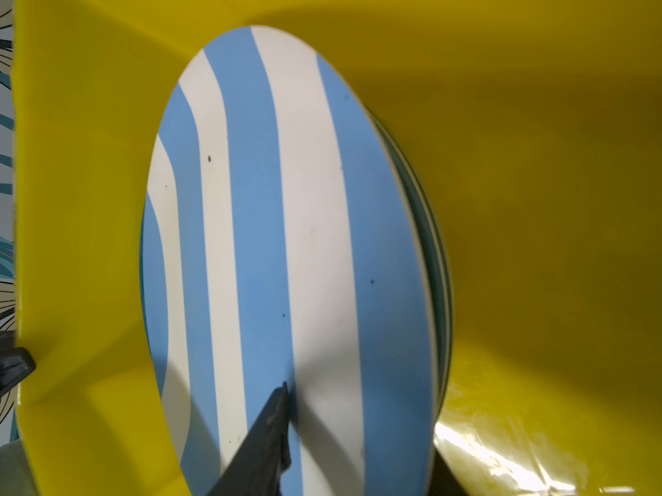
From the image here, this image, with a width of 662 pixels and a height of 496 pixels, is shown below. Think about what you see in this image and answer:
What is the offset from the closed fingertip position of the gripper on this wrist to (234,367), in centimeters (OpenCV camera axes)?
(-4.2, -0.1, 2.7)

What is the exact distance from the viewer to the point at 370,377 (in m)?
0.072

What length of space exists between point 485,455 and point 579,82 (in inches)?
5.23

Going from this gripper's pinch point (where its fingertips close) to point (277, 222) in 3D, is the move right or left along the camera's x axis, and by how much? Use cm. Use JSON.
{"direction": "left", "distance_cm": 1.9}

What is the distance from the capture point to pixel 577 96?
0.089 m

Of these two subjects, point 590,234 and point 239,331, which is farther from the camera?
point 239,331

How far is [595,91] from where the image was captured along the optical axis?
8.7 cm

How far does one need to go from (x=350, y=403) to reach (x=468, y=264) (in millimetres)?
70

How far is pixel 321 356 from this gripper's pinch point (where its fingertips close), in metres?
0.021

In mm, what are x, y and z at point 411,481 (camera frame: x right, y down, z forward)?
(18, 48, 61)

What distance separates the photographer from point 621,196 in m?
0.086

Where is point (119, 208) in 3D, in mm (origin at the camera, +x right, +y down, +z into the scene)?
(-135, -24, 180)

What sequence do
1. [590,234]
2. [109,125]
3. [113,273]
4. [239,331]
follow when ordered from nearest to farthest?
[590,234], [239,331], [109,125], [113,273]

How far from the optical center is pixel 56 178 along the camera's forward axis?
15.3 centimetres

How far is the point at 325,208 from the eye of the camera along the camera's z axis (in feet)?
0.268

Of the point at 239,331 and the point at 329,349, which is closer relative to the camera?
the point at 329,349

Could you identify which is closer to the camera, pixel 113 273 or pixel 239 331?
pixel 239 331

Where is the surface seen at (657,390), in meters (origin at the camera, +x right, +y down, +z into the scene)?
(0.100, 0.041, 0.085)

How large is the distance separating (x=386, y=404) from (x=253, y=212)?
0.250 ft

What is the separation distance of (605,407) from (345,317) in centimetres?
9.4

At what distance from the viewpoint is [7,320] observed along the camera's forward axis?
45.6 centimetres

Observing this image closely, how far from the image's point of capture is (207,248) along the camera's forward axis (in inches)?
5.34

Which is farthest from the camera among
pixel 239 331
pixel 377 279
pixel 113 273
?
pixel 113 273

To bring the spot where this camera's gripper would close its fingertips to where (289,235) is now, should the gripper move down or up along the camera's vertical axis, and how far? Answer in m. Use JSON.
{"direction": "up", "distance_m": 0.053}

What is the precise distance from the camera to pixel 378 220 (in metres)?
0.069

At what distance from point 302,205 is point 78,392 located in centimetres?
21.1

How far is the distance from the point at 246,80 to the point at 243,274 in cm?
6.9
